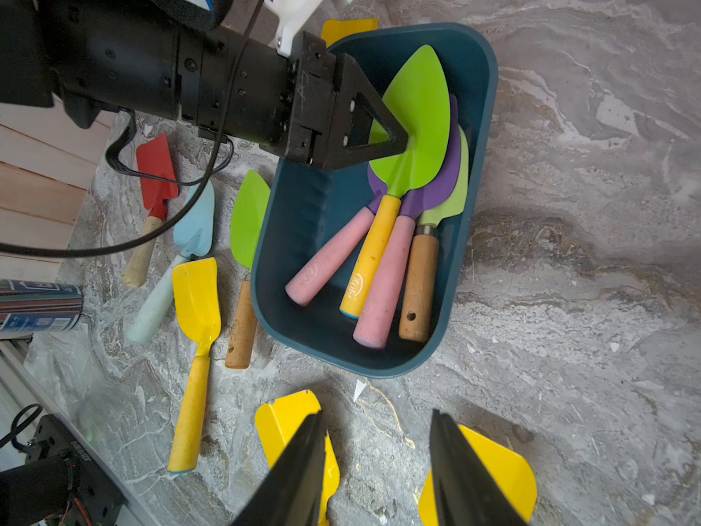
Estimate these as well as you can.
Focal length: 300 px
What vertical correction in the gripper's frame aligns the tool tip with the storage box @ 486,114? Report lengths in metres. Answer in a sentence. For the arm to point straight at the storage box @ 486,114, its up/down shift in gripper coordinates is 0.081 m up.
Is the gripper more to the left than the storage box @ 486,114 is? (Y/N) Y
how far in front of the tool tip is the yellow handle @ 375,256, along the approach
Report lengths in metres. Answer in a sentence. Looking down the gripper's axis, the fingertips are behind the yellow handle @ 375,256 by 0.158 m.
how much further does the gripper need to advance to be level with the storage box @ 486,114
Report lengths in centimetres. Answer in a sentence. The forward distance from the fingertips along the gripper's axis to the storage box @ 486,114 is 15.4 cm.
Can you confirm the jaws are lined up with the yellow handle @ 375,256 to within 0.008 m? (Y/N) N
